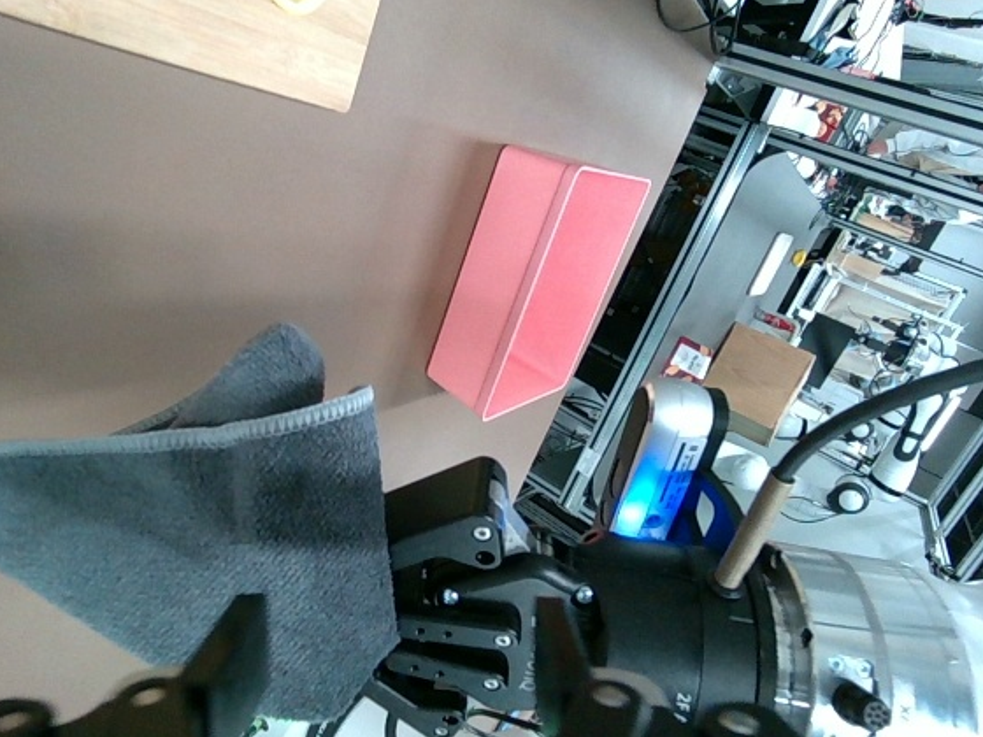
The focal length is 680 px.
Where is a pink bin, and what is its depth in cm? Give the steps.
Location: (511, 272)
Endpoints: (490, 418), (576, 164)
Apparent size = sqrt((576 - 490)**2 + (418 - 164)**2) = 268 px
Actual size ~ 30.0 cm
Depth = focal length * actual size / apparent size = 680 * 30.0 / 268 = 76.1 cm
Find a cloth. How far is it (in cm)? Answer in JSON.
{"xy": [246, 488], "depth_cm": 18.7}
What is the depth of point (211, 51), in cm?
41.6
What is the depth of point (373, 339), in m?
0.730
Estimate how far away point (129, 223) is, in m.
0.448
